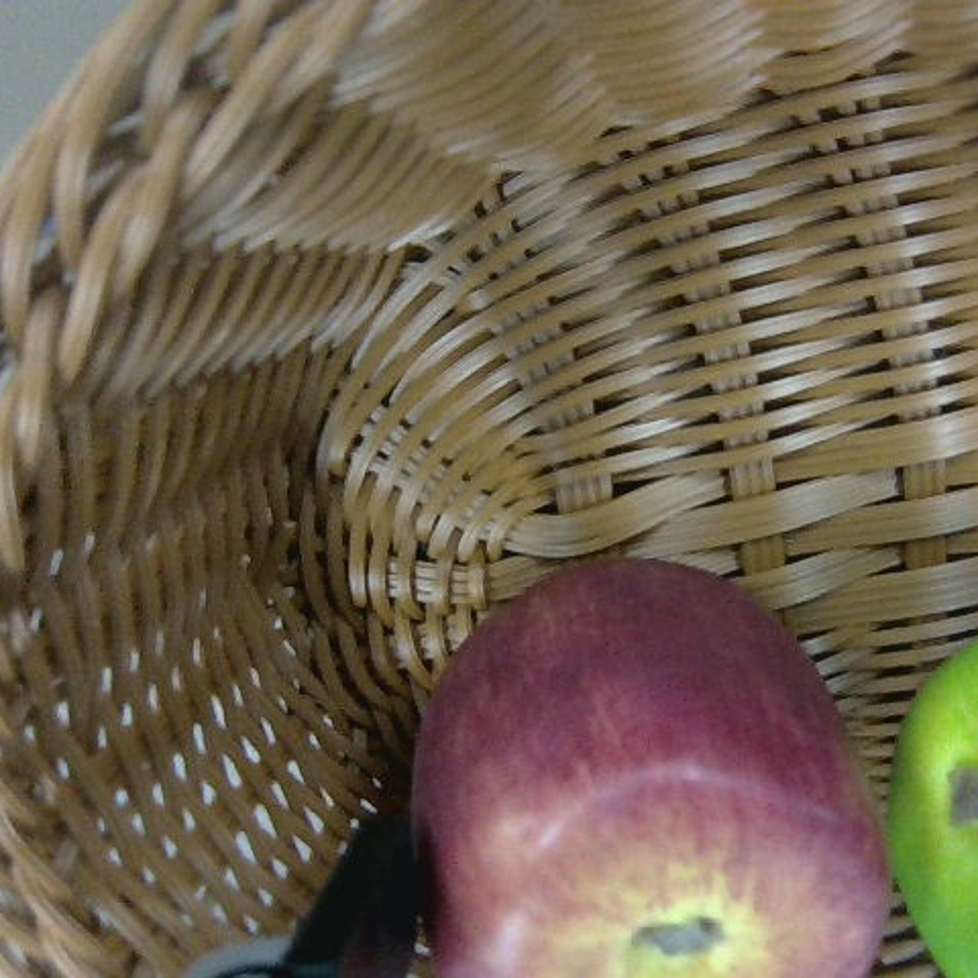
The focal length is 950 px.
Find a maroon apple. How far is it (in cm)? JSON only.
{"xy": [642, 793], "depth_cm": 12.8}
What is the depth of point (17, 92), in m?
0.158
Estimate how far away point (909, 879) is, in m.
0.164
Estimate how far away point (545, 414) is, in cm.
17.4
